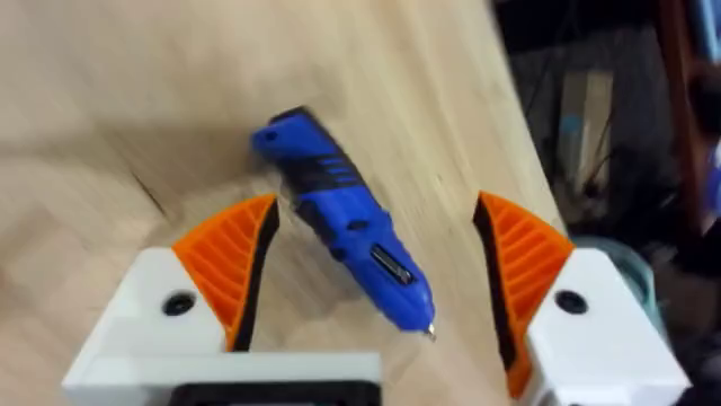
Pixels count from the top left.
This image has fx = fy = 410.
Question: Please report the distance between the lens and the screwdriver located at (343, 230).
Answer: approx. 27.8 centimetres

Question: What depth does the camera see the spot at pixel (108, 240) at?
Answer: approx. 24.3 centimetres

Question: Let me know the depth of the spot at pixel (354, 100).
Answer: approx. 31.4 centimetres

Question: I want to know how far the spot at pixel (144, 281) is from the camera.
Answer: approx. 15.2 centimetres

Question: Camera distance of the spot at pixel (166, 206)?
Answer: approx. 25.6 centimetres

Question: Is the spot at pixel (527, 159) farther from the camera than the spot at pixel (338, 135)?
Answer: yes

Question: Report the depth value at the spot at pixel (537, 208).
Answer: approx. 44.4 centimetres

